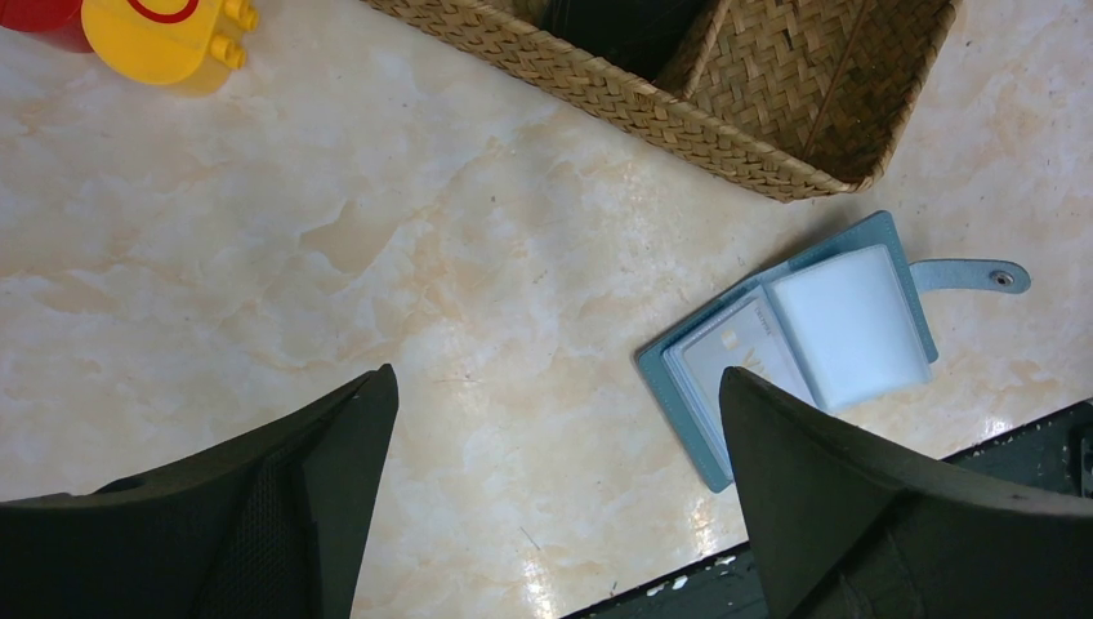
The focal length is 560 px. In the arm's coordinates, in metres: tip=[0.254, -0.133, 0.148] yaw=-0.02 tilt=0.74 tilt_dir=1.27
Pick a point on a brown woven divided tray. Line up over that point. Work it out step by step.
Brown woven divided tray: pixel (794, 74)
Where the gripper would land: (489, 306)
Error right in the picture ≈ 0.161 m
Error up in the picture ≈ 0.119 m
Picture right, in the arm's axes = (cos(yaw), sin(yaw)) = (cos(-0.02), sin(-0.02)) = (1.000, -0.020)
Picture up, in the arm's axes = (-sin(yaw), cos(yaw)) = (0.020, 1.000)
Move = error right × picture right + error up × picture up = 0.161 × (1.000, -0.020) + 0.119 × (0.020, 1.000) = (0.163, 0.116) m
Goal = tip + move = (0.254, -0.133) + (0.163, 0.116) = (0.417, -0.017) m
Length of the move = √(0.163² + 0.116²) = 0.200 m
Lined up to begin with (within 0.02 m)? 0.200 ≥ 0.02, so no
